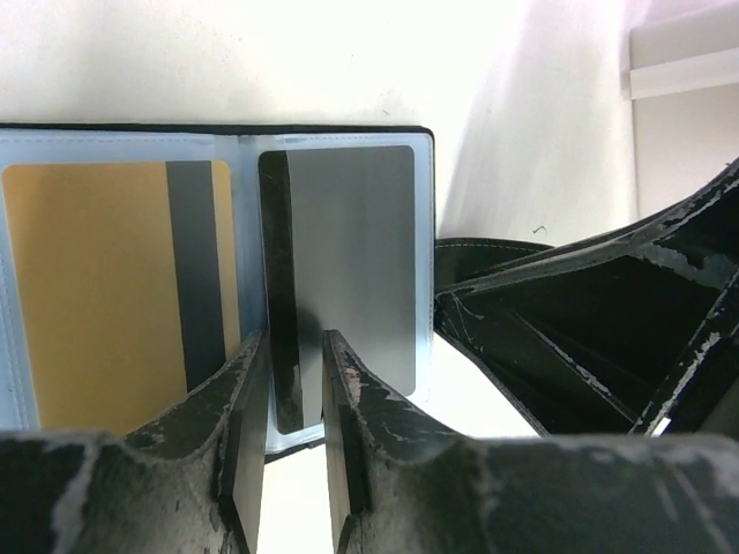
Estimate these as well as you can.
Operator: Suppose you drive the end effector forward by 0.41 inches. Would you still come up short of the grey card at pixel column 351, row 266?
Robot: Yes
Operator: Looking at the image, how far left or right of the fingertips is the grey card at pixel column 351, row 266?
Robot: Right: 0.7 inches
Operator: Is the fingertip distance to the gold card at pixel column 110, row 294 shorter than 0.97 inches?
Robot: No
